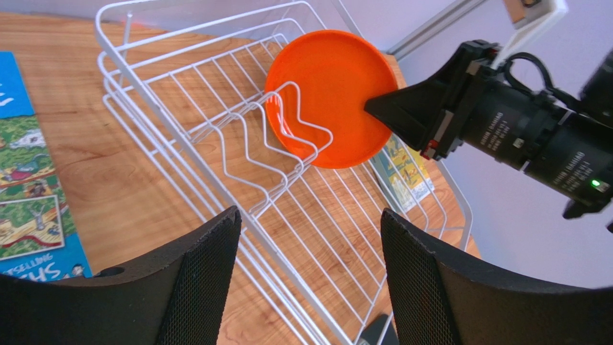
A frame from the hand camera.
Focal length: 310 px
To push the rack at [186, 98] off the nearer of the photo's left and right edges, which side of it do I poke, left or right? right
Measured horizontally, which side edge of the photo is a longer distance from the blue book at [41, 249]: left or right? right
Would the test x > width / 2 evaluate to true for the blue book at [41, 249]? no
